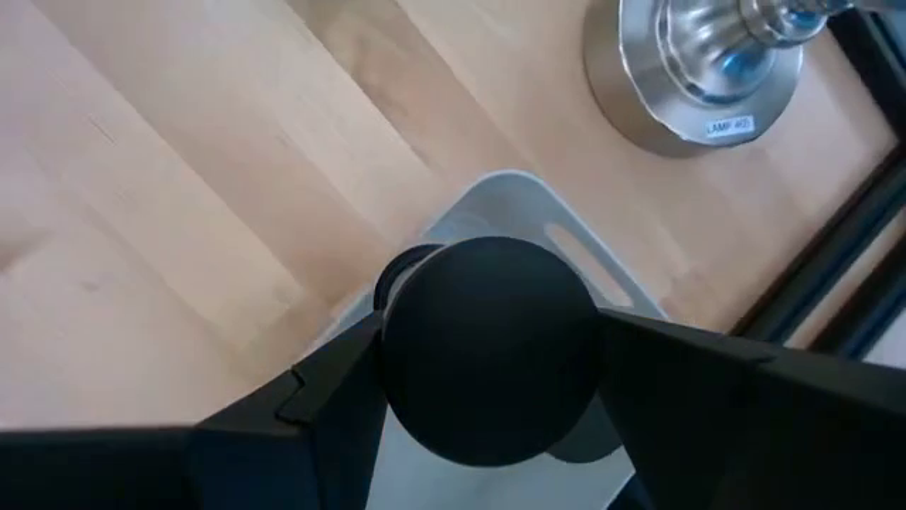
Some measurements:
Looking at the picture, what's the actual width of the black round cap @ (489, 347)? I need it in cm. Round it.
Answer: Something like 4 centimetres.
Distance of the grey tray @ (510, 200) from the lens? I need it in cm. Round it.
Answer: Depth: 20 centimetres.
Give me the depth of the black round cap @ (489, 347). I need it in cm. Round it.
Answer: The black round cap @ (489, 347) sits about 9 centimetres away.
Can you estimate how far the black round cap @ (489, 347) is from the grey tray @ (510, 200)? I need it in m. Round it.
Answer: It comes to 0.12 metres.
